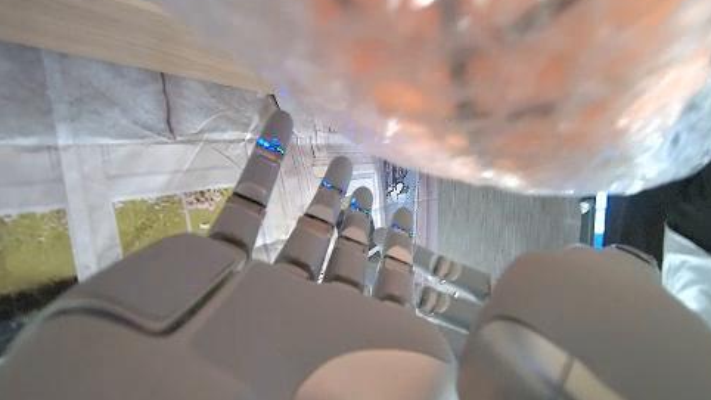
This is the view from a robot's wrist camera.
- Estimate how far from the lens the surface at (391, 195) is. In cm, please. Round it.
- The surface at (391, 195) has a depth from the camera of 85 centimetres.
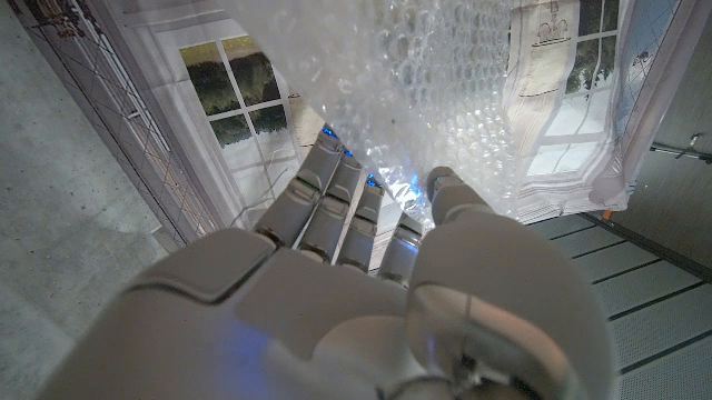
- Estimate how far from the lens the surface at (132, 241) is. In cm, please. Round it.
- The surface at (132, 241) has a depth from the camera of 67 centimetres.
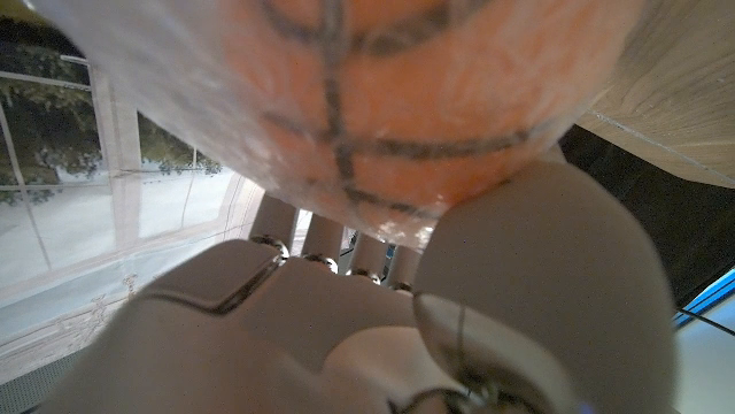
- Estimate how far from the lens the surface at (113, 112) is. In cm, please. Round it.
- The surface at (113, 112) has a depth from the camera of 35 centimetres.
